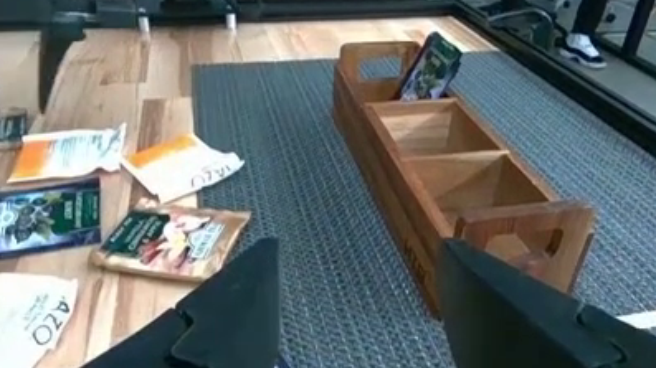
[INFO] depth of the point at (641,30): 2.962 m
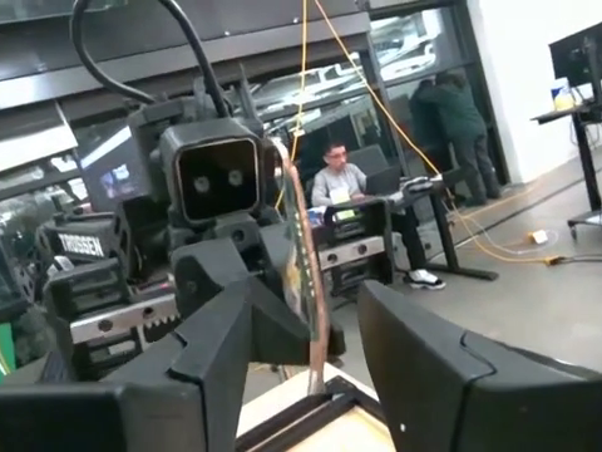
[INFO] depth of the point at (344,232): 0.243 m
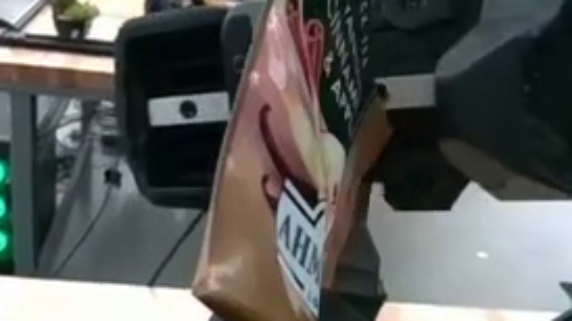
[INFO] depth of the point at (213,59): 0.222 m
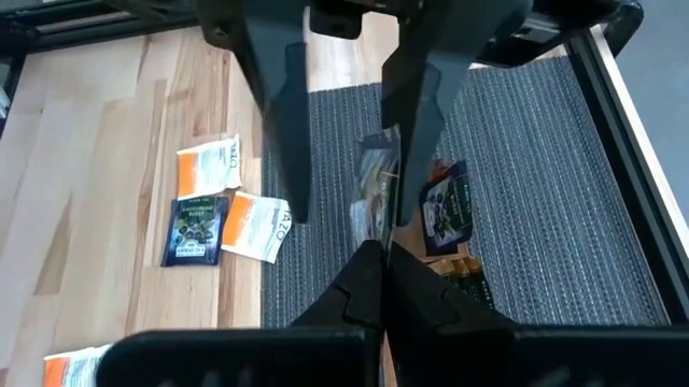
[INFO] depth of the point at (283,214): 0.366 m
